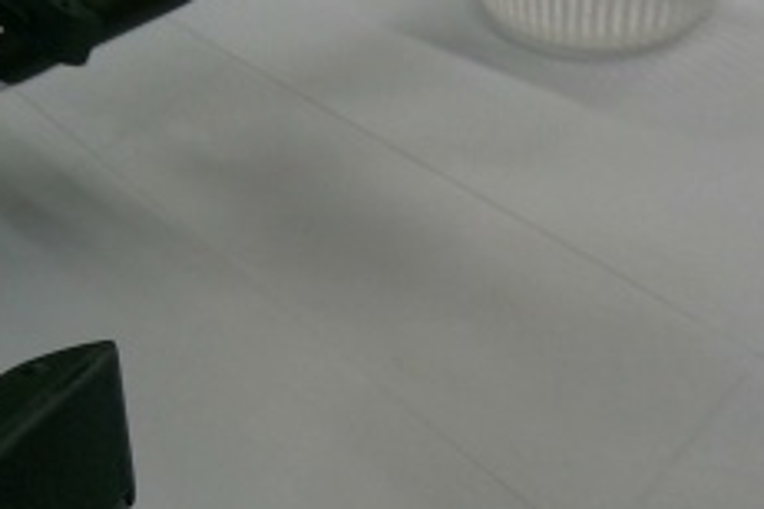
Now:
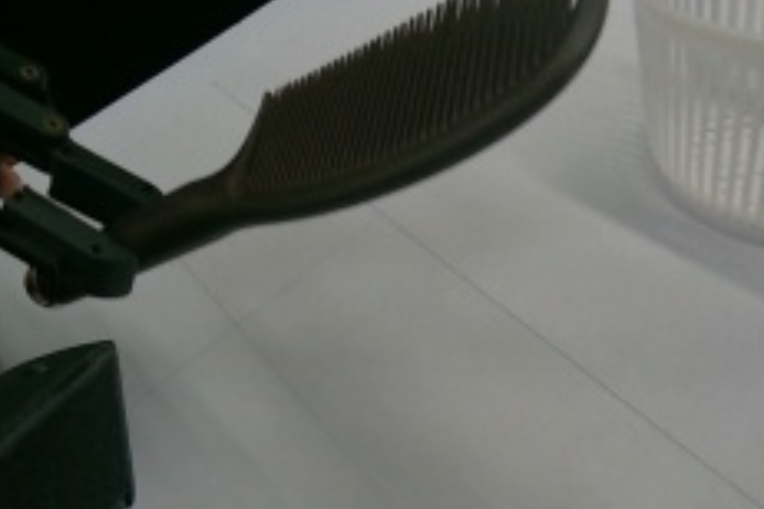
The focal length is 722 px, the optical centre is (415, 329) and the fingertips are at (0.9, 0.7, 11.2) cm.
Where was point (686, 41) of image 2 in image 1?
out of view
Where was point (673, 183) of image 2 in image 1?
[494, 15]
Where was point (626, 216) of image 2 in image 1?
[457, 48]
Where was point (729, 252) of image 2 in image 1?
[542, 68]
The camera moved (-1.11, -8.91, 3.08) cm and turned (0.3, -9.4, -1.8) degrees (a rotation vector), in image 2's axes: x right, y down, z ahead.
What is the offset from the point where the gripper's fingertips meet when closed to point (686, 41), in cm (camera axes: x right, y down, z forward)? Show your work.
Match in image 1: out of view, so can't triangulate
Depth: about 25.4 cm
Right of the camera = (x - centre x) * depth / focal length = (686 - 415) * 25.4 / 722 = 9.5 cm
Down from the camera = (y - centre y) * depth / focal length = (41 - 329) * 25.4 / 722 = -10.1 cm
Offset = (right, down, depth) - fingertips = (9.5, -10.1, 25.4) - (0.9, 0.7, 11.2) = (8.6, -10.8, 14.2) cm
If I closed now, would that point be between the fingertips? no
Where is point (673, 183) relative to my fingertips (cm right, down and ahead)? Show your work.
Match in image 1: (494, 15)
Lens distortion: small
With the camera's turn undone = (494, 15) rotated by (-0.3, 9.4, 1.8) degrees = (627, 14)
Parallax in y = 14 - 183 = -169 px
Pixels from centre = 14 - 329 = -315 px
Depth = (focal length * move down - pixels from centre * move ahead) / parallax = (722 * (-8.91) - (-315) * 3.08) / (-169) = (-6433.02 - (-970.2)) / (-169) = -5462.82 / (-169) = 32.3 cm
Right of the camera = (x - centre x) * depth / focal length = (673 - 415) * 32.3 / 722 = 11.5 cm
Down from the camera = (y - centre y) * depth / focal length = (183 - 329) * 32.3 / 722 = -6.5 cm
Offset = (right, down, depth) - fingertips = (11.5, -6.5, 32.3) - (0.9, 0.7, 11.2) = (10.6, -7.2, 21.1) cm
If I closed now, would that point be between the fingertips? no
